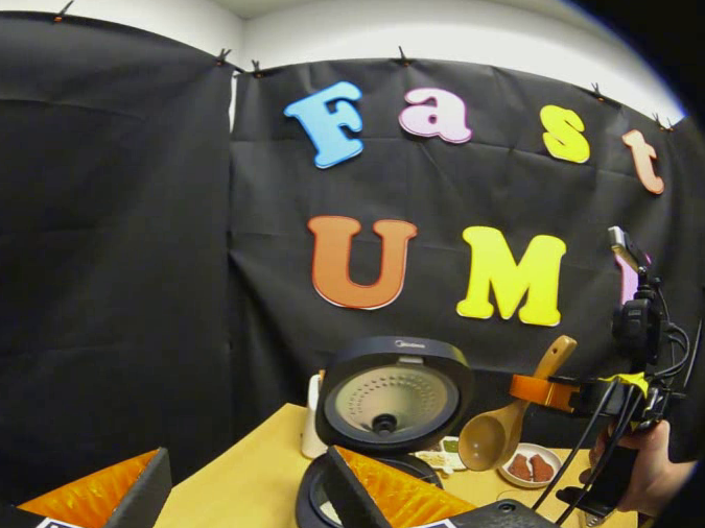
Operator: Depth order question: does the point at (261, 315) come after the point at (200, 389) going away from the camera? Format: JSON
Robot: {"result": true}
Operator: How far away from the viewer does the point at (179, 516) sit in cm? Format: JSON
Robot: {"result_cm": 34.0}
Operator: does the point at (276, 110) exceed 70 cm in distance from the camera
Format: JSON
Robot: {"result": true}
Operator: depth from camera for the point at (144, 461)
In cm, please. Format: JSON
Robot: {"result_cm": 9.3}
